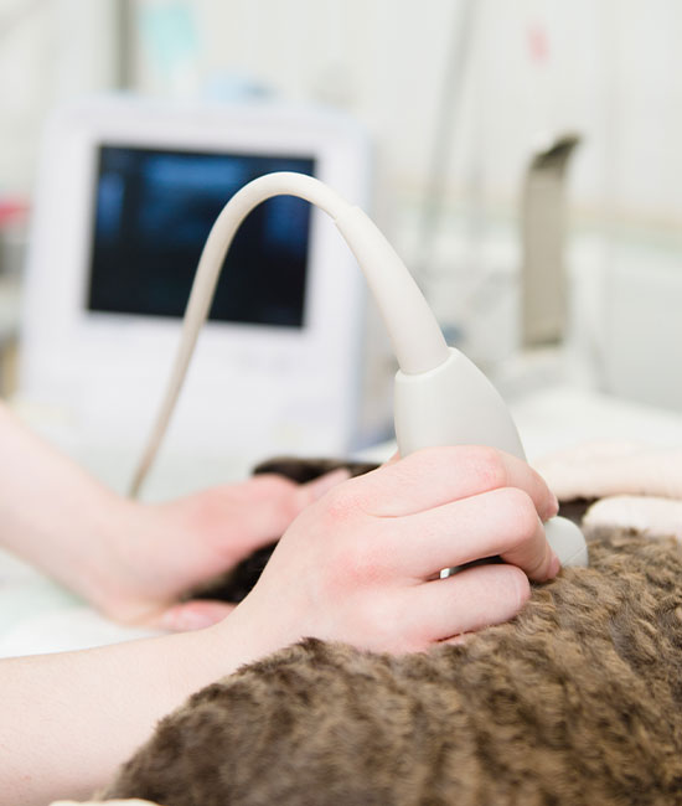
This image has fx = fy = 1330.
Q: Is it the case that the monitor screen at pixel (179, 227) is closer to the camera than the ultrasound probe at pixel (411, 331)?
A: Nope.
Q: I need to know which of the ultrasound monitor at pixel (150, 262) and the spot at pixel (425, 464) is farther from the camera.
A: The ultrasound monitor at pixel (150, 262).
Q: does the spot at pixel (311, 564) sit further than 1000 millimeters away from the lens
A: Nope.
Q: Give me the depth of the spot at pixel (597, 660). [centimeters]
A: ~55.2 centimeters.
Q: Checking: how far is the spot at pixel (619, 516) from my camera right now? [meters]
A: ~0.695 meters.
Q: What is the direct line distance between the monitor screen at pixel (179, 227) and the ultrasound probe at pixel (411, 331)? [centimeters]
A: ~59.9 centimeters.
